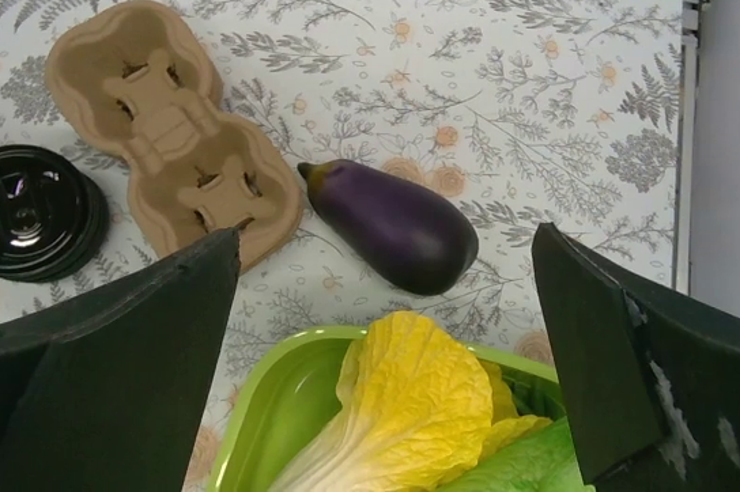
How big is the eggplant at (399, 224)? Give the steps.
Actual span ≈ 12.7 cm
Opposite edges: (333, 162), (458, 279)
Apparent span = √((458 - 333)² + (279 - 162)²) = 171 px
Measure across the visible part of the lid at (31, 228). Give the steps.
Actual span ≈ 9.1 cm
Opposite edges: (31, 146), (31, 280)
Apparent span = 280 - 146 = 134 px
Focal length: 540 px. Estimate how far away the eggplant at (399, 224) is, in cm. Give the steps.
Depth = focal length · actual span / apparent span = 540 · 12.7 / 171 = 40.1 cm
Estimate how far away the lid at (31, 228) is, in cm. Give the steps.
Depth = focal length · actual span / apparent span = 540 · 9.1 / 134 = 36.7 cm
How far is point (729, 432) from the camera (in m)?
0.064
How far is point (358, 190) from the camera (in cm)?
39.2
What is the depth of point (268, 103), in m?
0.457
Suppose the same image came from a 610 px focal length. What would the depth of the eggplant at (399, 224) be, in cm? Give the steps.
Depth = focal length · actual span / apparent span = 610 · 12.7 / 171 = 45.3 cm
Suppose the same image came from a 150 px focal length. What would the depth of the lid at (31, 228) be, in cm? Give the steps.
Depth = focal length · actual span / apparent span = 150 · 9.1 / 134 = 10.2 cm
